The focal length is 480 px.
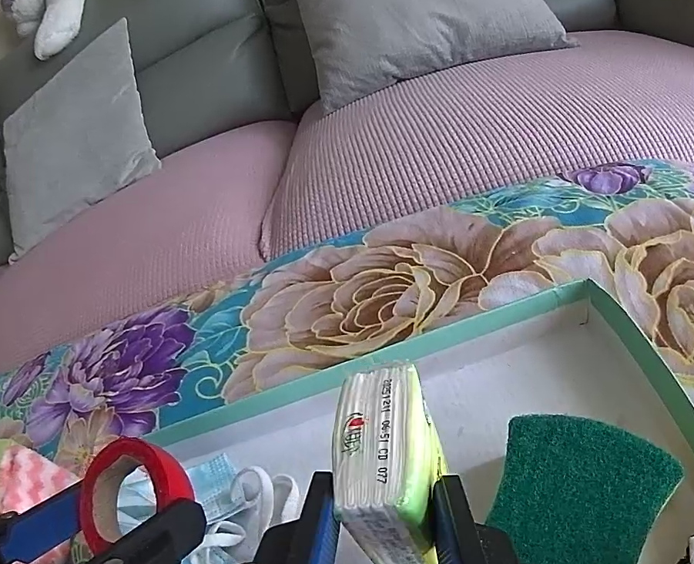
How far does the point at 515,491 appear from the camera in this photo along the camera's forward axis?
153mm

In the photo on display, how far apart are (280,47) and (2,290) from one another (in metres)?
0.704

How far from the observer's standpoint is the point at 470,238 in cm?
33.1

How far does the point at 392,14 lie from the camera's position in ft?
2.137

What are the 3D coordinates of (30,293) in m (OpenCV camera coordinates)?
(-0.493, -0.003, 0.621)

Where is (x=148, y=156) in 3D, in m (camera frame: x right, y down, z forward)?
(-0.365, -0.243, 0.803)

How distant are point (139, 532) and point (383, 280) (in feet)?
0.776

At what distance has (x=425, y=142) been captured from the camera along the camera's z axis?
48.6 centimetres

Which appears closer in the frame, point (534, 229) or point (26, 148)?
point (534, 229)

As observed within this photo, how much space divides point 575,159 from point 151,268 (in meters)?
0.454

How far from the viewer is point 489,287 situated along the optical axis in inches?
11.21

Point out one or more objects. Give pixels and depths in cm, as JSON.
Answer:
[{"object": "tray", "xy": [642, 350], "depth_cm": 18.4}, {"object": "tissue pack", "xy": [383, 443], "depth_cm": 10.2}]

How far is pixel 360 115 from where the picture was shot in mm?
628

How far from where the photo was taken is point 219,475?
9.02 inches

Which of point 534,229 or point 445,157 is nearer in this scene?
point 534,229

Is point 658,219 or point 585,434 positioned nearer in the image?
point 585,434

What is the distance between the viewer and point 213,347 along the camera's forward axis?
13.34 inches

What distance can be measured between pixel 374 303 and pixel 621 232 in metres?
0.174
